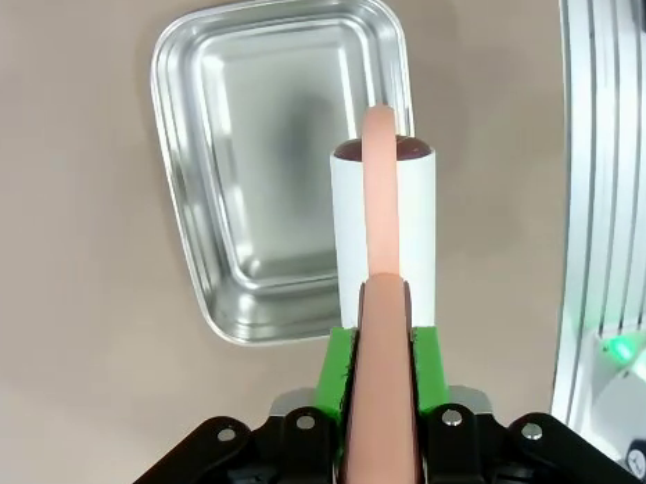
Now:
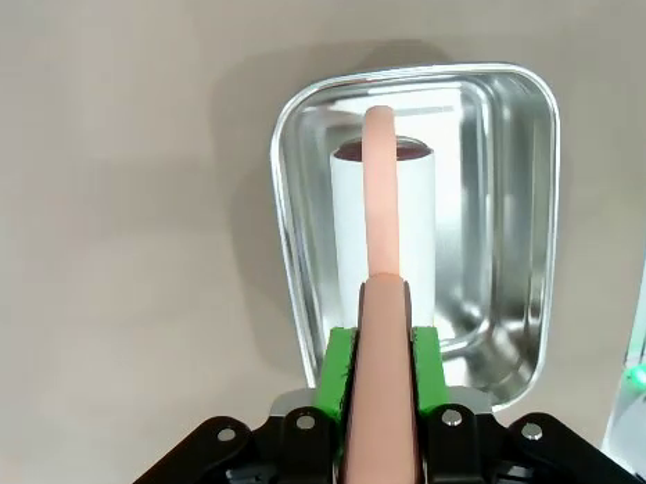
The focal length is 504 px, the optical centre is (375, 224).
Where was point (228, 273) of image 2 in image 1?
[151, 193]
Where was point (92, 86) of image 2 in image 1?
[49, 42]
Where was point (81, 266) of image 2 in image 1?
[40, 188]
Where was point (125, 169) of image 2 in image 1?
[73, 107]
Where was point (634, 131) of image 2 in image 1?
[536, 65]
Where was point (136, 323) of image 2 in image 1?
[81, 238]
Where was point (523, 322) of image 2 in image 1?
hidden
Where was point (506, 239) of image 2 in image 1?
hidden
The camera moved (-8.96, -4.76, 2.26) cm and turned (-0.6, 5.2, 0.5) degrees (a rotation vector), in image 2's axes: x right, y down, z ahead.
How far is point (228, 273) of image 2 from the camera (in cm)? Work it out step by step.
Match in image 1: (151, 193)
Lens distortion: too large to triangulate
Depth by eye ≈ 26.1 cm
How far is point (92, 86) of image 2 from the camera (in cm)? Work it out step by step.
Match in image 1: (49, 42)
Lens distortion: too large to triangulate
Depth by eye ≈ 21.2 cm
